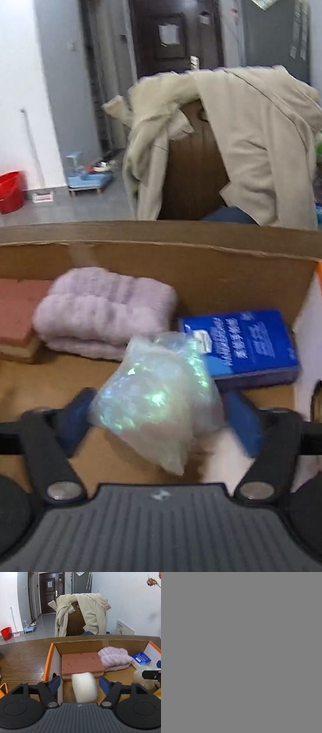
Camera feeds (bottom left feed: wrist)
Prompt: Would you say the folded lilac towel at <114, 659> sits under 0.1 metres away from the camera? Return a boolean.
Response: False

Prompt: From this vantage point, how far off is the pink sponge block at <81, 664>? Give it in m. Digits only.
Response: 0.219

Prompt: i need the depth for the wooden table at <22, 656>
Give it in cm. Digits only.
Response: 28.7

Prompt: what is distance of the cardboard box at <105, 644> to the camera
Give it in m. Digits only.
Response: 0.252

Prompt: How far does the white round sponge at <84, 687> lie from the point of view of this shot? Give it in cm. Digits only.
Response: 14.3

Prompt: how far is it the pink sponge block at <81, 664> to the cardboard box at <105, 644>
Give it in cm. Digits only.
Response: 9.0

